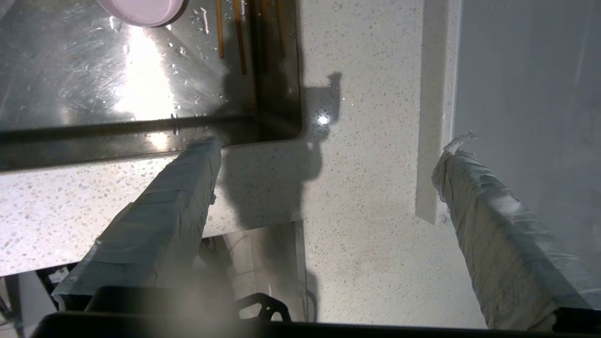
Of the spot at (420, 319) and the spot at (387, 205), the more distant from the viewpoint is the spot at (420, 319).
Measured from the camera, the closer of the spot at (227, 81) and the spot at (410, 232) is the spot at (410, 232).
The z-distance from the camera to the spot at (32, 211) is 28.7 centimetres.
The estimated distance from the spot at (420, 319) to the spot at (387, 205) is 21.2 centimetres.
